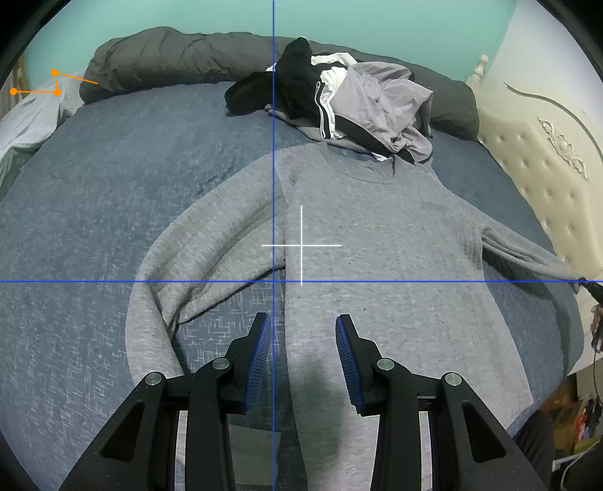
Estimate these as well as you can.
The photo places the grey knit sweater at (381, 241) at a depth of 334mm.
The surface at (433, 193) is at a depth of 444mm.
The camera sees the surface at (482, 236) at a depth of 412mm.
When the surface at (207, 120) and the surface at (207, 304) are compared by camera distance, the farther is the surface at (207, 120).
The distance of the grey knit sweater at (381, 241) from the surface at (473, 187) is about 576mm.
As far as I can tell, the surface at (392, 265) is 316mm from the camera.
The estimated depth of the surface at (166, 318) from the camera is 200mm.
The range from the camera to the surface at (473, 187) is 605mm.
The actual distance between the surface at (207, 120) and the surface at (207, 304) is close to 450mm.
